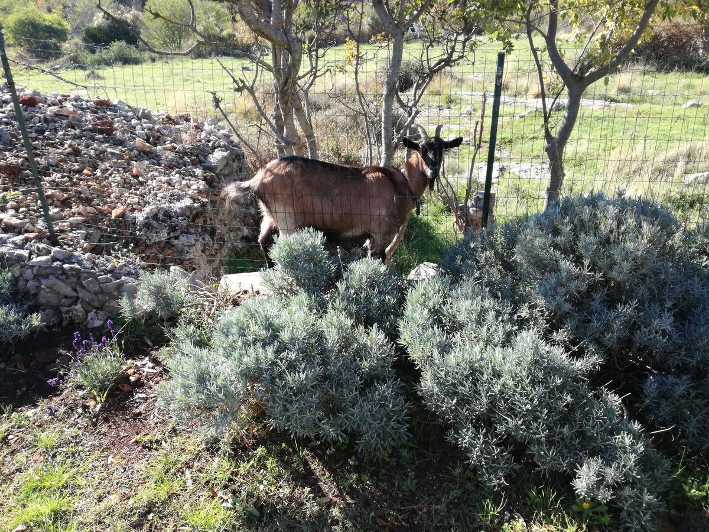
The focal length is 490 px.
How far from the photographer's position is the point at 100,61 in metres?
15.8

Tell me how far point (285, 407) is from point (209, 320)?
1.49 meters

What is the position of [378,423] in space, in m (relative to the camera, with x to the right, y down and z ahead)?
(0.14, 0.93, 2.91)

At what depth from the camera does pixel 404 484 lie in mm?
3049

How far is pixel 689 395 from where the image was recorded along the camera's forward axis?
3059 mm

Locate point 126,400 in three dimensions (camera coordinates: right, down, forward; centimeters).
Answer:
(-176, 103, 378)

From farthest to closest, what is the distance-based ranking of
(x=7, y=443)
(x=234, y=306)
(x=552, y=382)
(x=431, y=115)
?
(x=431, y=115), (x=234, y=306), (x=7, y=443), (x=552, y=382)

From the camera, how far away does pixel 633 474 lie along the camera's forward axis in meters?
2.61

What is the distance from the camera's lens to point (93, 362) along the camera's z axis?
3.79m

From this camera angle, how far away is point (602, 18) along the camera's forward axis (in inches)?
248

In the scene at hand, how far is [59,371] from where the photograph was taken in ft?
13.3

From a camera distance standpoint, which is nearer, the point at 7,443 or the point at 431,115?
the point at 7,443

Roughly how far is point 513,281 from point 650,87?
1571 centimetres

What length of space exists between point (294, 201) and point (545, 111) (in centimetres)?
313

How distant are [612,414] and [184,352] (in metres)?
2.77

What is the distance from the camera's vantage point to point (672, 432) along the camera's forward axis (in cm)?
314

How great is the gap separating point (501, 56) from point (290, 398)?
3331 millimetres

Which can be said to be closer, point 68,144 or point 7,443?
point 7,443

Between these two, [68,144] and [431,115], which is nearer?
[68,144]

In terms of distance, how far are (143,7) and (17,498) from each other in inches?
171

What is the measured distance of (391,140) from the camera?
20.1 ft

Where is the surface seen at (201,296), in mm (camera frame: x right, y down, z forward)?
(-1424, 284, 4582)

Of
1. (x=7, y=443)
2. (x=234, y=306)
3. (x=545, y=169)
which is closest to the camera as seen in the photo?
(x=7, y=443)
